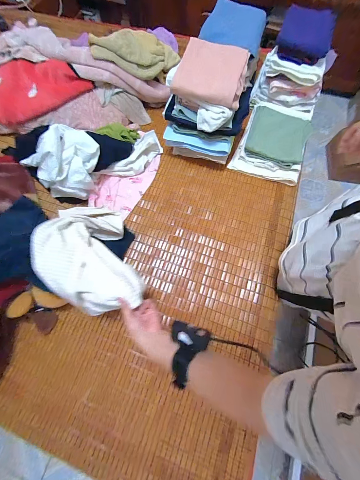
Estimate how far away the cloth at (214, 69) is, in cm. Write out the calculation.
Opposite edges: (177, 67), (244, 82)
Physical size ≈ 22.5 cm
Apparent size = √((244 - 177)² + (82 - 67)²) = 69 px
Focal length ≈ 220 px
Depth = focal length · physical size / apparent size = 220 · 22.5 / 69 = 71.7 cm
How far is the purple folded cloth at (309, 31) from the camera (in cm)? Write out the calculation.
Opposite edges: (310, 8), (299, 64)
Physical size ≈ 21.3 cm
Apparent size = √((310 - 299)² + (64 - 8)²) = 57 px
Depth = focal length · physical size / apparent size = 220 · 21.3 / 57 = 82.2 cm
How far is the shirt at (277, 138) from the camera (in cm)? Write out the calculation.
Opposite edges: (248, 129), (306, 141)
Physical size ≈ 22.5 cm
Apparent size = √((306 - 248)² + (141 - 129)²) = 59 px
Depth = focal length · physical size / apparent size = 220 · 22.5 / 59 = 83.9 cm
